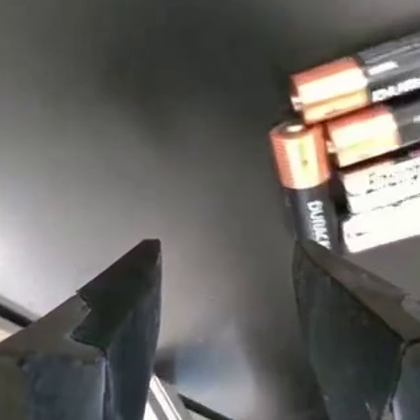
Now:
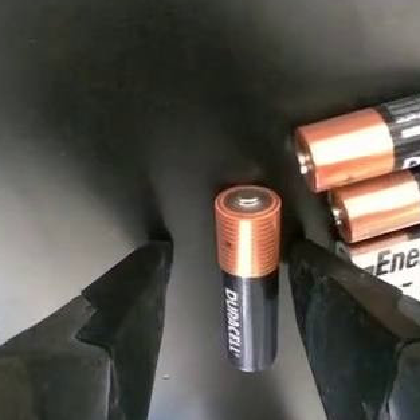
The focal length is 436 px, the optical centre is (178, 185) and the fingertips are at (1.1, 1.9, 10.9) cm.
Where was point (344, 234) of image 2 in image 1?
[335, 159]
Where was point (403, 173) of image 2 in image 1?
[378, 106]
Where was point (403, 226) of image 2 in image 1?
[385, 150]
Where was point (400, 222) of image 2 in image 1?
[382, 147]
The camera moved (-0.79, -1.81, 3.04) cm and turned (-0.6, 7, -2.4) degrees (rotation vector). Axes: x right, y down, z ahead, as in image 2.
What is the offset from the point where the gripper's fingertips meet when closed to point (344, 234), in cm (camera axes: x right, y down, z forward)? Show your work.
Match in image 1: (335, 159)
Lens distortion: small
Without the rotation = (335, 159) rotated by (0.6, -7, 2.4) degrees = (278, 161)
Disparity in y = 161 - 234 = -73 px
Pixels from centre = 161 - 185 = -24 px
Depth = (focal length × move down - pixels from centre × move ahead) / disparity = (436 × (-1.81) - (-24) × 3.04) / (-73) = (-789.16 - (-72.96)) / (-73) = -716.2 / (-73) = 9.8 cm
Right of the camera = (x - centre x) × depth / focal length = (344 - 178) × 9.8 / 436 = 3.7 cm
Down from the camera = (y - centre y) × depth / focal length = (234 - 185) × 9.8 / 436 = 1.1 cm
Offset = (right, down, depth) - fingertips = (3.7, 1.1, 9.8) - (1.1, 1.9, 10.9) = (2.6, -0.8, -1.1) cm
Would the fingertips close on that exact spot? maybe
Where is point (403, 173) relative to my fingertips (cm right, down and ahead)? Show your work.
Match in image 1: (378, 106)
Lens distortion: small
Without the rotation = (378, 106) rotated by (0.6, -7, 2.4) degrees = (320, 112)
Disparity in x = 320 - 403 = -83 px
Pixels from centre = 320 - 178 = 142 px
Depth = (focal length × move right - pixels from centre × move ahead) / disparity = (436 × (-0.79) - 142 × 3.04) / (-83) = (-344.44 - 431.68) / (-83) = -776.12 / (-83) = 9.4 cm
Right of the camera = (x - centre x) × depth / focal length = (403 - 178) × 9.4 / 436 = 4.9 cm
Down from the camera = (y - centre y) × depth / focal length = (173 - 185) × 9.4 / 436 = -0.3 cm
Offset = (right, down, depth) - fingertips = (4.9, -0.3, 9.4) - (1.1, 1.9, 10.9) = (3.8, -2.2, -1.5) cm
Would the fingertips close on that exact spot? no
